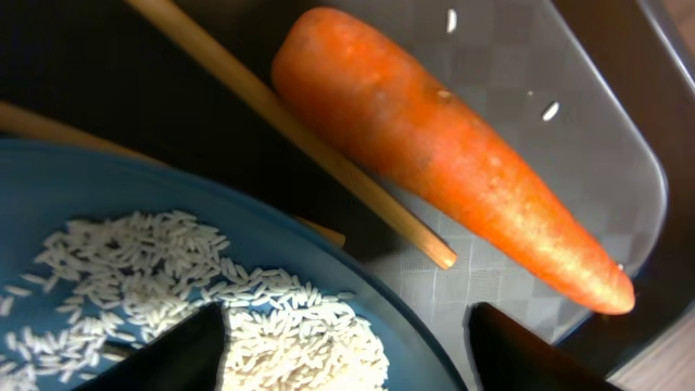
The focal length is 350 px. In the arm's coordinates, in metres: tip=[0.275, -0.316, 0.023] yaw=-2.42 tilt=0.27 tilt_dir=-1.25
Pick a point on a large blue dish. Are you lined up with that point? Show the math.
Large blue dish: pixel (43, 179)
Spot straight below the gripper: (339, 282)
Gap right in the picture: about -0.082 m
Gap up in the picture: about 0.037 m
Picture right, in the arm's axes = (cos(yaw), sin(yaw)) = (cos(-2.42), sin(-2.42)) = (-0.751, -0.661)
Picture up, in the arm's axes = (-sin(yaw), cos(yaw)) = (0.661, -0.751)
Move = gap right * picture right + gap up * picture up = -0.082 * (-0.751, -0.661) + 0.037 * (0.661, -0.751) = (0.086, 0.026) m
Target = tip + move = (0.275, -0.316) + (0.086, 0.026) = (0.361, -0.290) m
Distance to move = sqrt(0.086^2 + 0.026^2) = 0.090 m
Lined up (within 0.02 m)? 0.090 >= 0.02, so no
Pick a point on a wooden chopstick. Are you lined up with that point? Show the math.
Wooden chopstick: pixel (293, 125)
Spot straight below the gripper: (339, 282)
Gap right in the picture: about -0.015 m
Gap up in the picture: about 0.051 m
Picture right, in the arm's axes = (cos(yaw), sin(yaw)) = (cos(-2.42), sin(-2.42)) = (-0.751, -0.661)
Picture up, in the arm's axes = (-sin(yaw), cos(yaw)) = (0.661, -0.751)
Move = gap right * picture right + gap up * picture up = -0.015 * (-0.751, -0.661) + 0.051 * (0.661, -0.751) = (0.045, -0.028) m
Target = tip + move = (0.275, -0.316) + (0.045, -0.028) = (0.320, -0.344) m
Distance to move = sqrt(0.045^2 + (-0.028)^2) = 0.053 m
Lined up (within 0.02 m)? 0.053 >= 0.02, so no
